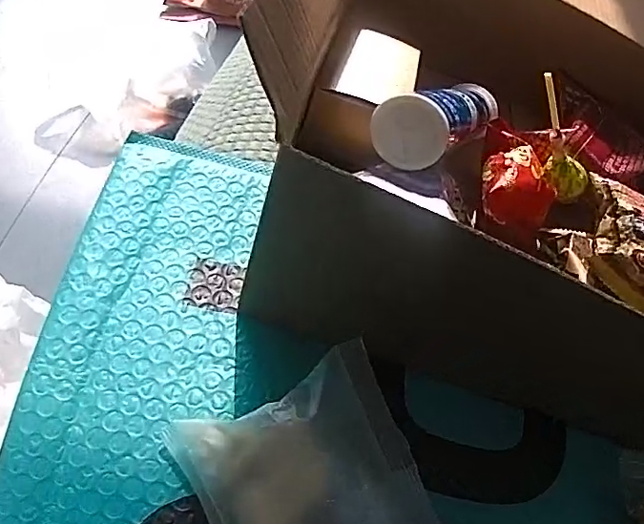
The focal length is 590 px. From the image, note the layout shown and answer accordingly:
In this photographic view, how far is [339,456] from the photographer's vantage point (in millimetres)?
168

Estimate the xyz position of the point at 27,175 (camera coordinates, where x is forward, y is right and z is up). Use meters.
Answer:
(0.760, -0.411, 0.147)

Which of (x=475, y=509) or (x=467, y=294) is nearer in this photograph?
(x=467, y=294)

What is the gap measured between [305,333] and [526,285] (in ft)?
0.294

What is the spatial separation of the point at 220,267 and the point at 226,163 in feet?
0.205

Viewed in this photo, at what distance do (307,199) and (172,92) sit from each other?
819mm

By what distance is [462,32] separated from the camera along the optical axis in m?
0.351

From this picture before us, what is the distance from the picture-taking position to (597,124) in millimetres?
332

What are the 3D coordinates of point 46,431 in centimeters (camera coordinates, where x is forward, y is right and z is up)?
(18.2, -9.7, -5.5)

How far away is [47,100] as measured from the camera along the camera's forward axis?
2.807 feet

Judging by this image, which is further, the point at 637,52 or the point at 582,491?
the point at 637,52

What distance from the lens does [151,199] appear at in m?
0.252

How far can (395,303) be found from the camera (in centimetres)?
19.6

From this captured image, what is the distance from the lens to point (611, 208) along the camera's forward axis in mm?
264

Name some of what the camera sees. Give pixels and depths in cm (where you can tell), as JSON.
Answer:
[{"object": "white-capped tube", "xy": [428, 127], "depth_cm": 19.9}, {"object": "clear packet", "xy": [318, 517]}]

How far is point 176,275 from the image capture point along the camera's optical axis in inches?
9.21

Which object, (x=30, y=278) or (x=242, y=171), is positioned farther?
(x=30, y=278)

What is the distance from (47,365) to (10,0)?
1158 millimetres
